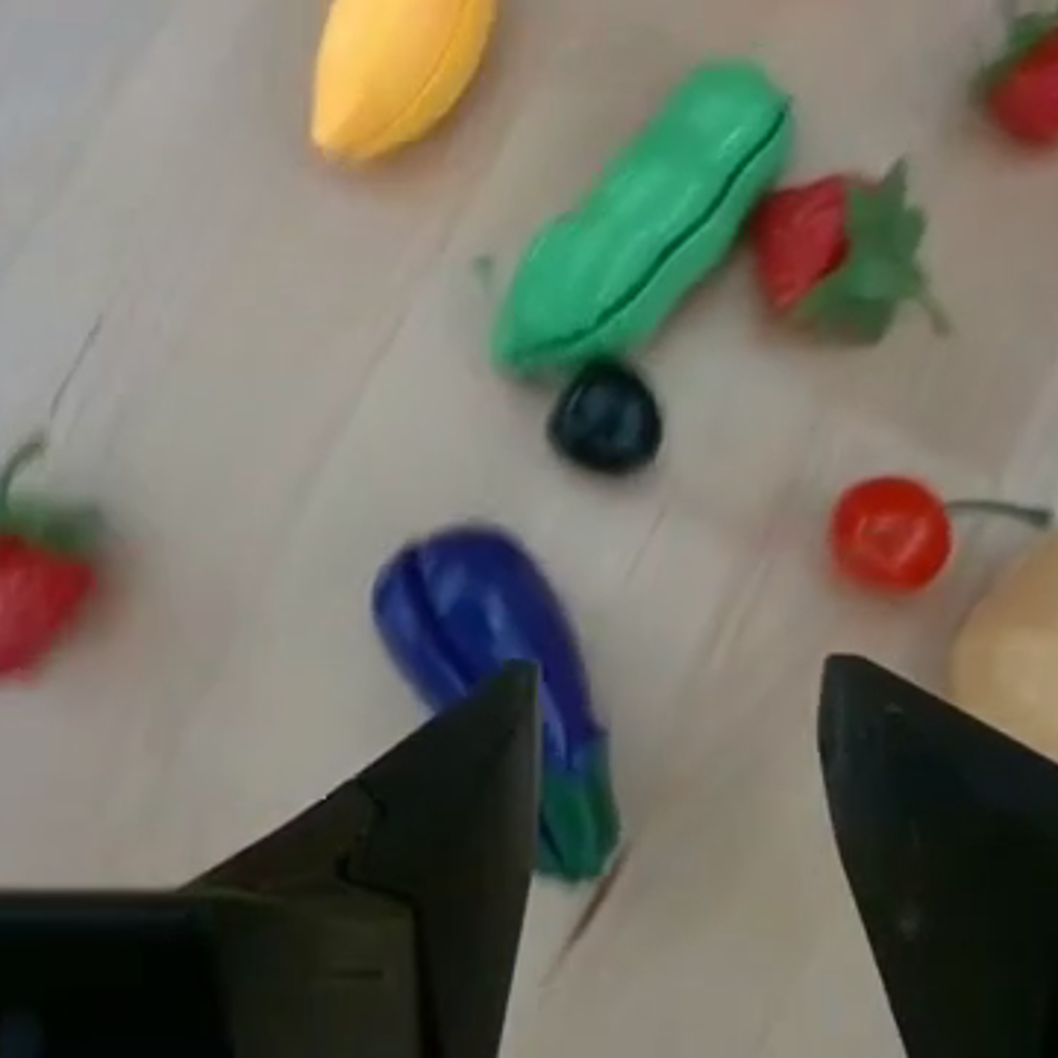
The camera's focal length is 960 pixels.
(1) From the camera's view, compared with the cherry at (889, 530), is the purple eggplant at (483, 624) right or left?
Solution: Left.
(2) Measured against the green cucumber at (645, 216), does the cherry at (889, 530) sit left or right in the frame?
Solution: Right.
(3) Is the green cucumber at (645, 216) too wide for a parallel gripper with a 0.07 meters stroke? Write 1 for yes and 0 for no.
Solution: 0
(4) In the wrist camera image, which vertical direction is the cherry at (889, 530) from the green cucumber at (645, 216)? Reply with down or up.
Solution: Down.
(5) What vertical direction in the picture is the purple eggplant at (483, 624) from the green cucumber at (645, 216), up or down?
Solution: Down.
